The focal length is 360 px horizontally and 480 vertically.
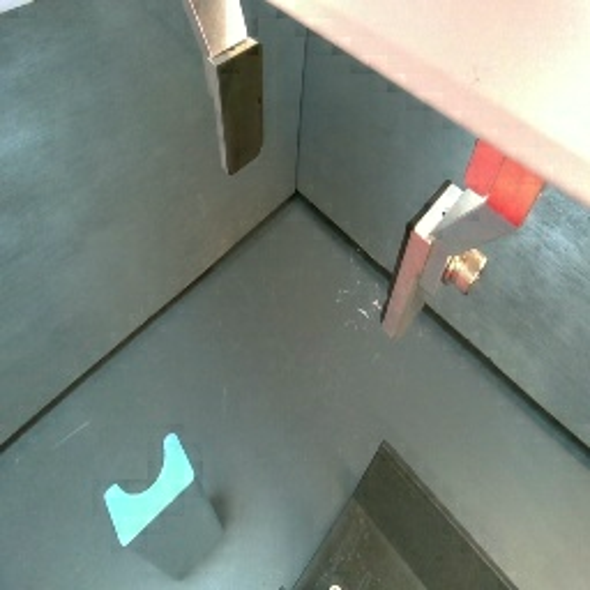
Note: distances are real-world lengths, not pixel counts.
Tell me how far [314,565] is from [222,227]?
24.1 cm

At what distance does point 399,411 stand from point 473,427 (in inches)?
2.33

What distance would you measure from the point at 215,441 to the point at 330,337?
12.1 centimetres

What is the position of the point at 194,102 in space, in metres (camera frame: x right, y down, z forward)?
(-0.090, -0.141, 0.345)

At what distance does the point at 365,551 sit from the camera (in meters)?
0.24

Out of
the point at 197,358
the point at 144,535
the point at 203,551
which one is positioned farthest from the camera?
the point at 197,358

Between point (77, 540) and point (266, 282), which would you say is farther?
point (266, 282)

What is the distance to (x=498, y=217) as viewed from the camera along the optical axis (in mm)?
89

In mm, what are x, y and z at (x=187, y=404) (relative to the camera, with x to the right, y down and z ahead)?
(-84, 67, 301)

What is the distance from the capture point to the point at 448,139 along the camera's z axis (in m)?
0.33

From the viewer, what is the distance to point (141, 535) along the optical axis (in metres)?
0.17

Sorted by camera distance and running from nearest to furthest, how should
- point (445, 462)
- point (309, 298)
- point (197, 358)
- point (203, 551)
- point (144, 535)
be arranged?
point (144, 535) → point (203, 551) → point (445, 462) → point (197, 358) → point (309, 298)

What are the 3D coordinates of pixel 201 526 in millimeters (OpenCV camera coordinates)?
(-52, 104, 216)

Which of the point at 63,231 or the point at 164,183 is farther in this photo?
the point at 164,183

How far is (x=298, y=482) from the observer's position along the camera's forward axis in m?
0.27

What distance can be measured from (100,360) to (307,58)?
321 millimetres

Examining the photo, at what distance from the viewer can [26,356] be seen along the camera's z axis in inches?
11.15

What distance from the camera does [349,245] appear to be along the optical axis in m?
0.38

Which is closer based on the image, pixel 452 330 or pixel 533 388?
pixel 533 388

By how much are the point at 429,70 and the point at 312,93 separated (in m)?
0.36

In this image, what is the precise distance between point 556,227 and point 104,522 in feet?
1.26

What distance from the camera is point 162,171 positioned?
33.2 centimetres

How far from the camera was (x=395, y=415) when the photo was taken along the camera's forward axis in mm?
296
